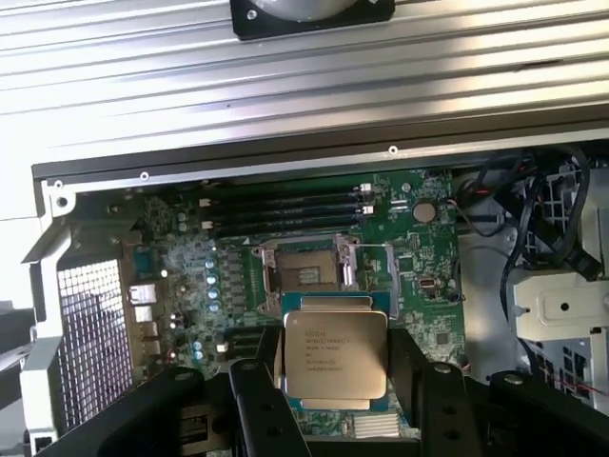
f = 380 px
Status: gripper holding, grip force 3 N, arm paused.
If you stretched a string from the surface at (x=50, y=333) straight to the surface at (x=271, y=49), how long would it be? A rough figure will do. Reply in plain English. The Euclidean distance from the surface at (x=50, y=333) to the surface at (x=271, y=49) measures 12 inches.
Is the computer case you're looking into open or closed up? The case is open, with its insides exposed.
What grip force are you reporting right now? My reported grip force is 3 N.
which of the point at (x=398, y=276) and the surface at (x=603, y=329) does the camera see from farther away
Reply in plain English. For the point at (x=398, y=276) versus the surface at (x=603, y=329), the deeper object is the point at (x=398, y=276).
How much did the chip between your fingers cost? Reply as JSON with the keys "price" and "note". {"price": null, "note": "I can't tell the price from what I see."}
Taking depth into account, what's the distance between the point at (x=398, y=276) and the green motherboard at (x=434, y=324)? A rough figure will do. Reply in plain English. As the crow flies, the point at (x=398, y=276) to the green motherboard at (x=434, y=324) is 2 inches.
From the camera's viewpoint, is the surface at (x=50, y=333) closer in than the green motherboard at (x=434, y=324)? yes
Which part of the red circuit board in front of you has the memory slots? The board is green, not red.
